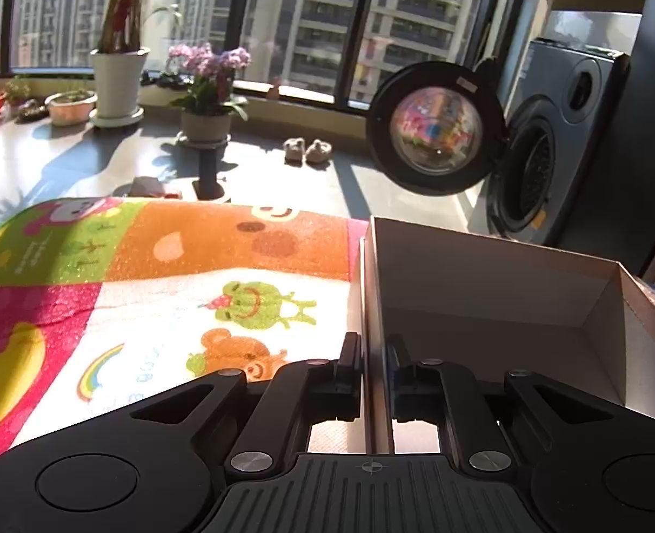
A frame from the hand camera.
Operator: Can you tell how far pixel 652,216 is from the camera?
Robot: 57.2 cm
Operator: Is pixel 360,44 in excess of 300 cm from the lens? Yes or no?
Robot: No
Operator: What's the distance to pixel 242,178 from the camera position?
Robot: 167.6 cm
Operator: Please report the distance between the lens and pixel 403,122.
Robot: 138.9 cm
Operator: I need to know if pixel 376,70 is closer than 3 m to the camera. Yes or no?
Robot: Yes
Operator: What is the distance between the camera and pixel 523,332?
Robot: 24.9 cm
